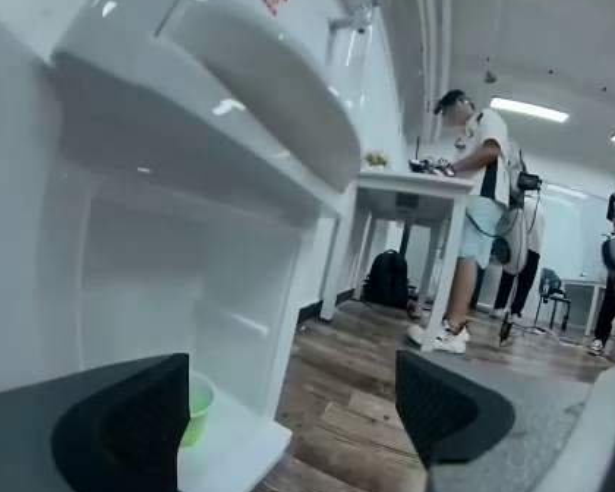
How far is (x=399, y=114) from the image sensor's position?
255.8 centimetres

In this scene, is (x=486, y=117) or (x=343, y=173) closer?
(x=343, y=173)

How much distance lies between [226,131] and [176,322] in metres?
0.317

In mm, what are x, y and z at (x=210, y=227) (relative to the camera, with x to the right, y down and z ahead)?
(-149, -28, 320)

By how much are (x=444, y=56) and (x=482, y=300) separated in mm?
3447

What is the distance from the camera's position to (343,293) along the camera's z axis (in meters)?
1.542

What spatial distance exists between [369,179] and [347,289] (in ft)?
2.890

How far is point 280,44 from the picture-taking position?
0.082m

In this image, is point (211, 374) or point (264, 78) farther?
point (211, 374)

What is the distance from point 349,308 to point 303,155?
1412mm

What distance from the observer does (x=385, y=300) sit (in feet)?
5.951

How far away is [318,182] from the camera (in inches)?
7.33

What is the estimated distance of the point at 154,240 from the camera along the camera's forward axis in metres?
0.250

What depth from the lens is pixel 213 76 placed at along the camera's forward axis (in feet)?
0.252

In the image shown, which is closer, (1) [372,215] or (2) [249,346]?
(2) [249,346]

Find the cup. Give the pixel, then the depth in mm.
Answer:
(196, 406), 220 mm

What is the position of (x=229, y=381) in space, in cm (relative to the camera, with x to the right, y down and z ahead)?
(-12.2, 21.4, 30.6)

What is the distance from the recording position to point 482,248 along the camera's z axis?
0.998 m
